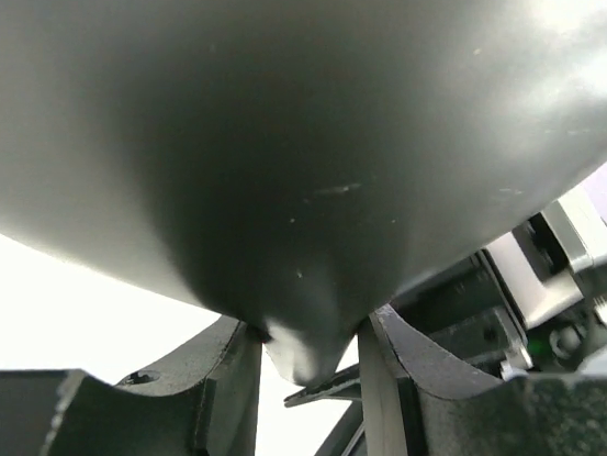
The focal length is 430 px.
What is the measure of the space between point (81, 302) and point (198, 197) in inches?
11.82

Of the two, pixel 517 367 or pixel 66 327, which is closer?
pixel 517 367

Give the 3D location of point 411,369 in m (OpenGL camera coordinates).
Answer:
(0.020, -0.027, -0.081)

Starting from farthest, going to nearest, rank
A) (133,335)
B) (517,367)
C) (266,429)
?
(266,429) → (133,335) → (517,367)

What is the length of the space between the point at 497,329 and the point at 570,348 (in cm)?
4.8

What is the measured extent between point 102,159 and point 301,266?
0.040 m

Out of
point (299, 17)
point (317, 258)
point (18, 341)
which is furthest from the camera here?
point (18, 341)

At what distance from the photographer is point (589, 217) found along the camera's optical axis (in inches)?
7.52

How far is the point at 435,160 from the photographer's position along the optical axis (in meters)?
0.068

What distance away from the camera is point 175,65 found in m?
0.056

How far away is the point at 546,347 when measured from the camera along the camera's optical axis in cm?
22.2

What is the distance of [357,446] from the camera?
18.61 inches

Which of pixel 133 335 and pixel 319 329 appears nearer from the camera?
pixel 319 329

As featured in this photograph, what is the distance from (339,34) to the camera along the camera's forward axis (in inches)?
2.11

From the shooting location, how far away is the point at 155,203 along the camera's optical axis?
0.073 metres

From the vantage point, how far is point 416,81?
0.058 metres

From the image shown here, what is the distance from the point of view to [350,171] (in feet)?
0.223

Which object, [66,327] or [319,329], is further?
[66,327]

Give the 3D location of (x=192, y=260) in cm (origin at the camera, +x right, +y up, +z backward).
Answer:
(-2.2, -0.7, -8.6)

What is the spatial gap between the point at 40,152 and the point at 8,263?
11.47 inches

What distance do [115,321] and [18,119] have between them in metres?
0.309

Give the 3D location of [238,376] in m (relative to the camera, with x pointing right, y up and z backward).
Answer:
(-0.014, -0.032, -0.094)
